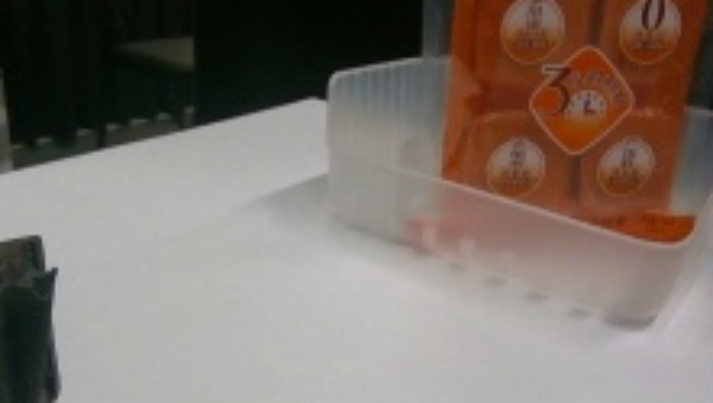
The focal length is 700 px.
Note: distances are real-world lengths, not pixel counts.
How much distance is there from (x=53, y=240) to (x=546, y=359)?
28.4cm

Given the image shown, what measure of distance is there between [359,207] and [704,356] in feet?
0.693

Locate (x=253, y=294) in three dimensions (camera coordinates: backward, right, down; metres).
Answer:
(-0.368, -0.055, 0.050)

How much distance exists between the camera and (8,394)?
3.06 inches

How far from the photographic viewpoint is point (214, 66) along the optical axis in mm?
1626

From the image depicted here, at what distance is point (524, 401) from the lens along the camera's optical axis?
0.303 meters

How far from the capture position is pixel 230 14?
1577mm

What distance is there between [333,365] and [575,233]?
0.473ft

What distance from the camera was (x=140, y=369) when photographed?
0.297m

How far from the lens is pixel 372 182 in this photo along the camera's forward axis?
17.16 inches

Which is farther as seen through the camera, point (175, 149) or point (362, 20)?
point (362, 20)

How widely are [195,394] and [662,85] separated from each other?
0.310 meters

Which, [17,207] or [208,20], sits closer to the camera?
[17,207]

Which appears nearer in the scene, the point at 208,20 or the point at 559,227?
the point at 559,227

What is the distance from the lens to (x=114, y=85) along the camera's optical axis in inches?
103.39

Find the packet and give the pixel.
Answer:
(582, 53)

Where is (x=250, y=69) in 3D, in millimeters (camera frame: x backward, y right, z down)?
(-1621, -246, -302)

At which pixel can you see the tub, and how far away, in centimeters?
(543, 236), 37.7 centimeters

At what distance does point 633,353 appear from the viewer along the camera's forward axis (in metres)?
0.349
